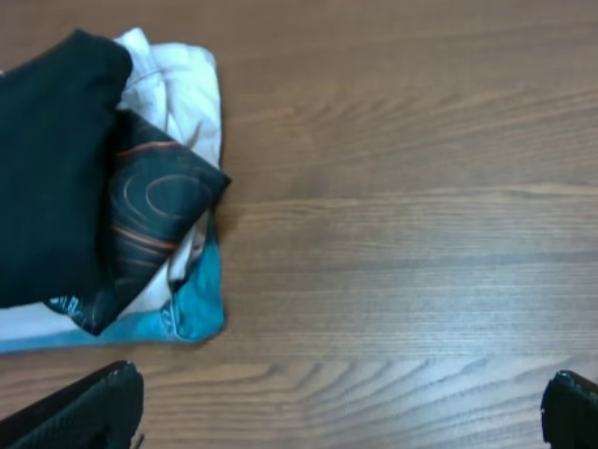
What is the remaining forward travel for the fingers to reach the black garment at (18,128)? 216 mm
Check the distance from my fingertips to the cloth at (171,93). 416 mm
right shift needed to reach the black garment at (18,128)? No
